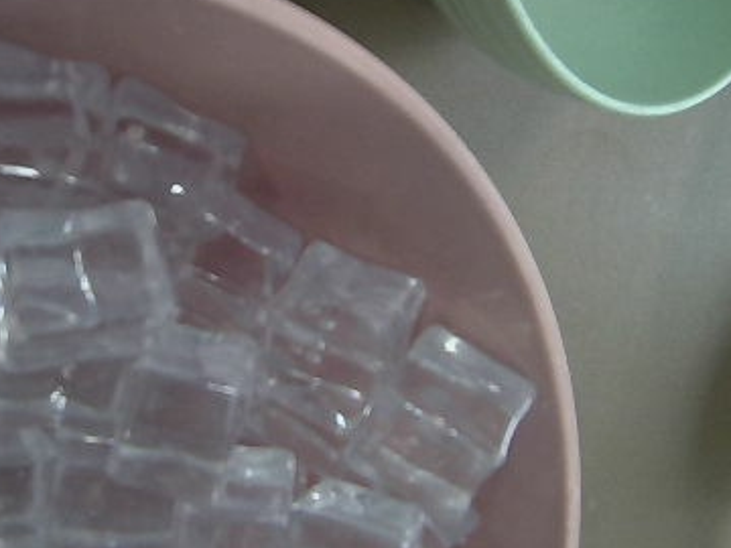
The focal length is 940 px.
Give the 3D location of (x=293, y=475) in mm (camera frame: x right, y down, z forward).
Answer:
(-13, 35, 169)

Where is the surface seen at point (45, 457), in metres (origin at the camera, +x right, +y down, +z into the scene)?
(-0.054, 0.031, 0.158)

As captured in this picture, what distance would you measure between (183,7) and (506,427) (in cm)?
9.2

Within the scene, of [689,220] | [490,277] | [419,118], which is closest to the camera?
[419,118]

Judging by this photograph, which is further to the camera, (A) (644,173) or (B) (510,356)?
(A) (644,173)

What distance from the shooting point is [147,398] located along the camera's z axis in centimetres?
16.1

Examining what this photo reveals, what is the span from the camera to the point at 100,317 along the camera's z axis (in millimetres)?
153

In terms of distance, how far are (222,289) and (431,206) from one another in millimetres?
43

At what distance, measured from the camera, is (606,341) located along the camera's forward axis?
1.101ft

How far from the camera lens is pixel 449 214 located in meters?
0.14

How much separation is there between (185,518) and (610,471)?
222mm

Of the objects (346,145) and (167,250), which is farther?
(167,250)

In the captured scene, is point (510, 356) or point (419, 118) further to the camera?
point (510, 356)

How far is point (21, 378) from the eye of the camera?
150 millimetres

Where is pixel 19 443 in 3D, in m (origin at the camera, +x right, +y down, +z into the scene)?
(-0.058, 0.028, 0.155)

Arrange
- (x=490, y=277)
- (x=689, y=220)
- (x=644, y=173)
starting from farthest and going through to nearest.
1. (x=689, y=220)
2. (x=644, y=173)
3. (x=490, y=277)

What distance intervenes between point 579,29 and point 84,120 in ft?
0.53

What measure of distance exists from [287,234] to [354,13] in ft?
0.29

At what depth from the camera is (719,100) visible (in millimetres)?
348

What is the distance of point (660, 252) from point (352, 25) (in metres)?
0.16

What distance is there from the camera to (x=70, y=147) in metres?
0.14

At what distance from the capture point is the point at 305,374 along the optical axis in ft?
0.55

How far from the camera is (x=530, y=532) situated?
174 mm
